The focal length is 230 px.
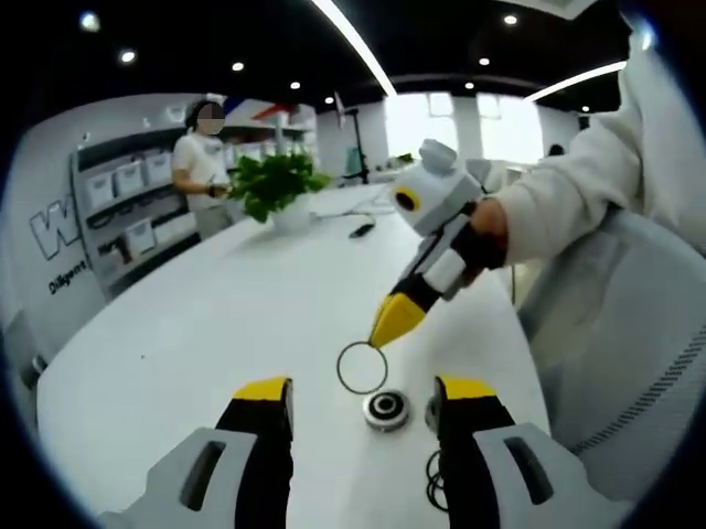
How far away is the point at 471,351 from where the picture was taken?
0.243m

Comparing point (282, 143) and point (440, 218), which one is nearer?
point (440, 218)

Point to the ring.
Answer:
(339, 369)

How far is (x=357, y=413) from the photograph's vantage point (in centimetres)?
19.6

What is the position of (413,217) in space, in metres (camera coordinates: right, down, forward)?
(0.055, -0.054, 0.232)

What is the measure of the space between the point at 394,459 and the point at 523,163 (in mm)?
5888

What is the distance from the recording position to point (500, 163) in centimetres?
414.9

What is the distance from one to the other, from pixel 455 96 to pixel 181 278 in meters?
5.712

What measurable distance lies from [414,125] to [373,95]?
1.205 m

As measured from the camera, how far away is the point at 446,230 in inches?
7.94

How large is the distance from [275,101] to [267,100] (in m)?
0.191

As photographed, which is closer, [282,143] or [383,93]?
[282,143]

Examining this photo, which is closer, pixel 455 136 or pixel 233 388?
pixel 233 388

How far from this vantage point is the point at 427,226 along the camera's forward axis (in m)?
0.232

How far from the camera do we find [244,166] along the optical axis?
676mm

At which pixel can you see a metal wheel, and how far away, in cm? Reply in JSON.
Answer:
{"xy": [385, 409], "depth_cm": 18.1}

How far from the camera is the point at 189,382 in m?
0.233

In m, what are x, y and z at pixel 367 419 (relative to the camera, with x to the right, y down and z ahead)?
(0.007, 0.130, 0.176)

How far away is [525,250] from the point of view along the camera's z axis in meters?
0.197
